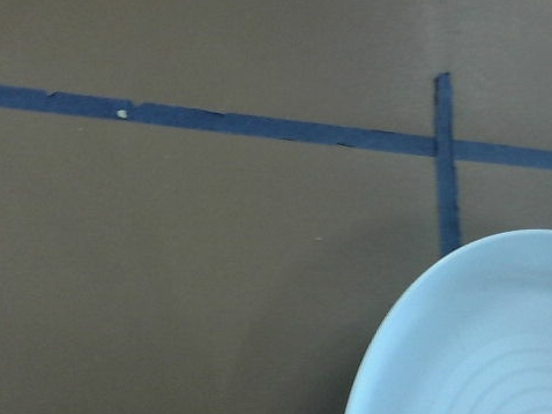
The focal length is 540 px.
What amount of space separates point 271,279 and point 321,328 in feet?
0.087

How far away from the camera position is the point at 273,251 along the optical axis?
210 mm

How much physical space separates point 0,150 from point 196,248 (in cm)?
8.3

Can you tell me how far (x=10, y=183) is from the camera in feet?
0.670

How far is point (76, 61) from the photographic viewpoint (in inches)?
8.89

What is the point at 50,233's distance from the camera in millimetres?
200

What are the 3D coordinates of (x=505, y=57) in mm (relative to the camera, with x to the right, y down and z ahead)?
(114, -75, 264)

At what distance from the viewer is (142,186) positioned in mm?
211

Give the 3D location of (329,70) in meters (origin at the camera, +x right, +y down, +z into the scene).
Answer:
(0.024, -0.062, 0.244)

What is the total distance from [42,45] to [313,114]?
0.115 m

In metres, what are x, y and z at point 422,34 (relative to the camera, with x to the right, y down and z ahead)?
(0.071, -0.084, 0.260)

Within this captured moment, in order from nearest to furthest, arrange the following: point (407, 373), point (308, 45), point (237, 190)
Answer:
1. point (407, 373)
2. point (237, 190)
3. point (308, 45)

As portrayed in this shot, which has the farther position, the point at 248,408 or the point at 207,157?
the point at 207,157

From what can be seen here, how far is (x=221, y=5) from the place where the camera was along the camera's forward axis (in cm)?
24.7

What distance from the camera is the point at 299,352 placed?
0.198 m

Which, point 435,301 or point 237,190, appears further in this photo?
point 237,190

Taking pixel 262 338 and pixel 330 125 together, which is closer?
pixel 262 338

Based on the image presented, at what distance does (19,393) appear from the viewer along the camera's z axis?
0.592ft

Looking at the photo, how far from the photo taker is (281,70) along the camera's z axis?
0.787 feet

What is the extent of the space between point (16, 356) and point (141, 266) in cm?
5.0

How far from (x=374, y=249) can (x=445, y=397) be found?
0.062 m

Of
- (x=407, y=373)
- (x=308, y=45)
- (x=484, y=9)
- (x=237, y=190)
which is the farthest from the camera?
(x=484, y=9)

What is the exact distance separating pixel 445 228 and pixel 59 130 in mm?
162
